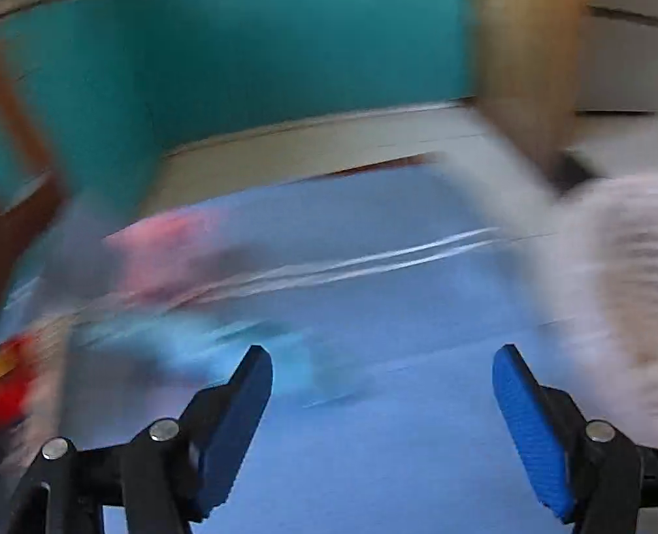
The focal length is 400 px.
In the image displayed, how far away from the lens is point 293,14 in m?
1.219

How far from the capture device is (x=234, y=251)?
1.042 ft

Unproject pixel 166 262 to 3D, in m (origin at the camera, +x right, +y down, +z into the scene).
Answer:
(-0.122, -0.003, 0.284)

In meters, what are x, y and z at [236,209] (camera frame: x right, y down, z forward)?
(-0.083, -0.050, 0.352)

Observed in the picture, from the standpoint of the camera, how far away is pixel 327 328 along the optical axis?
0.249 meters

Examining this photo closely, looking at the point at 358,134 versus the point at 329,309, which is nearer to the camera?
the point at 329,309

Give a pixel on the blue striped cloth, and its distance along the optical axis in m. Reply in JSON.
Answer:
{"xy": [371, 301], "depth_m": 0.257}

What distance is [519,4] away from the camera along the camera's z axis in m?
0.925

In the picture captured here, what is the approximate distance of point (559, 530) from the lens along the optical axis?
0.426ft

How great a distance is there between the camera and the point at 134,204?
119.1 centimetres

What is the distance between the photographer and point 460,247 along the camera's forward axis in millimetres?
273

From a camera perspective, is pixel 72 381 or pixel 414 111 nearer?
pixel 72 381

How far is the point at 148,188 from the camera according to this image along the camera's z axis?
1.303 metres

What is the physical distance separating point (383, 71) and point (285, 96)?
1.289ft

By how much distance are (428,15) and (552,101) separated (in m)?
0.633

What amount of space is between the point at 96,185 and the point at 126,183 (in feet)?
0.622

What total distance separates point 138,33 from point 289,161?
782 millimetres
